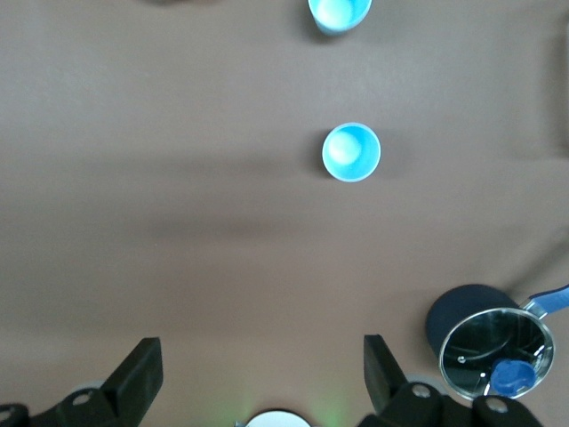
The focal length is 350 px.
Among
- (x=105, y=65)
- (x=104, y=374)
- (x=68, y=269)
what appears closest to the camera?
(x=105, y=65)

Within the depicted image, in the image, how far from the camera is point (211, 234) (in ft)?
1.93

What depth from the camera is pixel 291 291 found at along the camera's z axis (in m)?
0.61

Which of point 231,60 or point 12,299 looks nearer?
point 231,60

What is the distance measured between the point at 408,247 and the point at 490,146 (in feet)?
0.65

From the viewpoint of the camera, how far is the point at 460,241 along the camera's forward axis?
0.56 metres

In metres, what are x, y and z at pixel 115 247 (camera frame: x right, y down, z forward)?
(-0.304, 0.058, 0.605)

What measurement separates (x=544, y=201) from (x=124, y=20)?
27.43 inches

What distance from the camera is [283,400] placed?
68.2cm

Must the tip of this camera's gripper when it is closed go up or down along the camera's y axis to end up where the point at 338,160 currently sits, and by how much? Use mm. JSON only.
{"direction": "up", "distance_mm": 144}

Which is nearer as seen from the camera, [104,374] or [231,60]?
[231,60]

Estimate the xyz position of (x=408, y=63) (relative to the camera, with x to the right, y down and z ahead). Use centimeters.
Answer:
(17.5, -21.8, 49.2)

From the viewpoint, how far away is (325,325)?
0.62m

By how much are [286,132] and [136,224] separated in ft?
0.99

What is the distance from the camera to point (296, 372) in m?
0.66

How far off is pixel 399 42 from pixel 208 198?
0.37m

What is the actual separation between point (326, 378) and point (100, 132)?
1.949ft

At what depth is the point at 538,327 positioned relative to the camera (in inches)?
20.20

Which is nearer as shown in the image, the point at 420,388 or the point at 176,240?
the point at 420,388

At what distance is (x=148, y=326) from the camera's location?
64.9 centimetres

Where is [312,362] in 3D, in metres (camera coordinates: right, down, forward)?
(0.049, 0.280, 0.651)

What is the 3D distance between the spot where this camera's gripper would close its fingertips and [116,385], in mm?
68

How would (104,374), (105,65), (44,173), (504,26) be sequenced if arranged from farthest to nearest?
1. (104,374)
2. (44,173)
3. (105,65)
4. (504,26)

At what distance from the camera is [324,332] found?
2.065 feet

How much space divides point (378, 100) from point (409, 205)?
6.82 inches

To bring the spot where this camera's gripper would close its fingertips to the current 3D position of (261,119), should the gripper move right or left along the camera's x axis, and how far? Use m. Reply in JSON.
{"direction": "left", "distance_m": 0.027}

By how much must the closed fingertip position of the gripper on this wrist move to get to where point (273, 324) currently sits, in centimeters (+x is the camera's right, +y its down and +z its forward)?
(-1.4, 14.1, 46.7)
